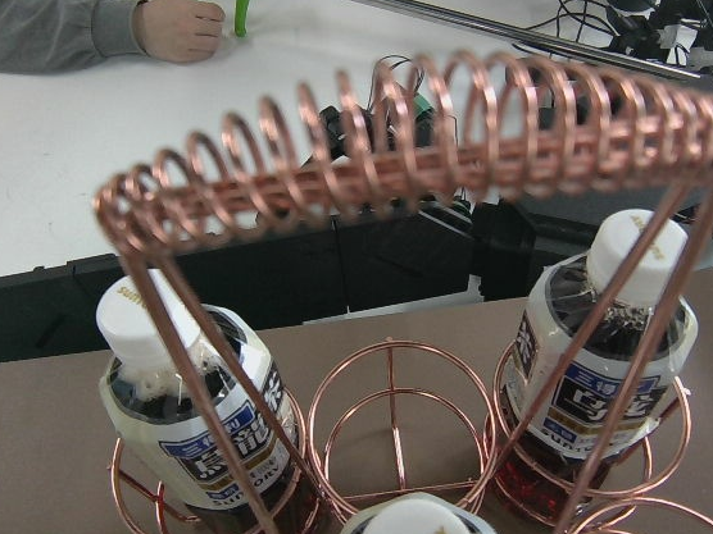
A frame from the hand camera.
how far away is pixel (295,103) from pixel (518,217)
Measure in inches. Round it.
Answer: 15 in
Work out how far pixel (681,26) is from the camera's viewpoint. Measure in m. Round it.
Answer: 0.72 m
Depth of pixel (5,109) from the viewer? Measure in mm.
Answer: 762 mm
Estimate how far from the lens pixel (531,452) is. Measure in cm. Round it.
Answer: 28 cm
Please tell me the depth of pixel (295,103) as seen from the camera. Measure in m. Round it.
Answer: 0.74 m
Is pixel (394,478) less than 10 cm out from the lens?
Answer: no
